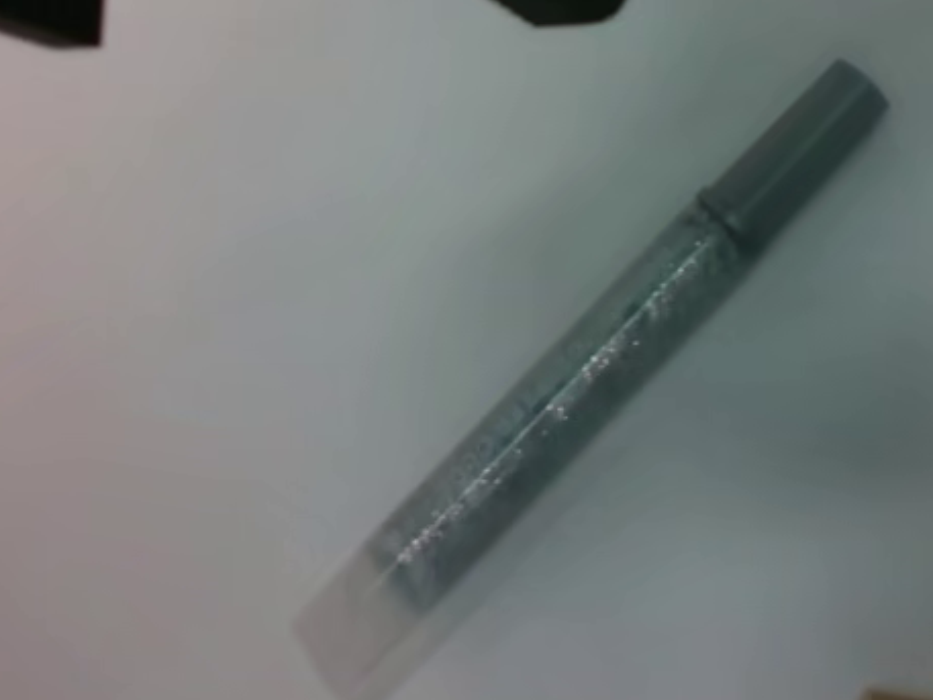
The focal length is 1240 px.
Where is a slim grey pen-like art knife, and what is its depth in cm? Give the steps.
Position in the image: (611, 390)
Edges: (324, 679), (869, 79)
Size in the image = sqrt((869 - 324)**2 + (679 - 79)**2) = 811 px
Real size ~ 13.3 cm
Depth = focal length * real size / size in the image = 1240 * 13.3 / 811 = 20.3 cm
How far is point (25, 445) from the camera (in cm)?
22.7
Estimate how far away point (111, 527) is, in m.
0.22
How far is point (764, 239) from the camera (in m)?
0.20
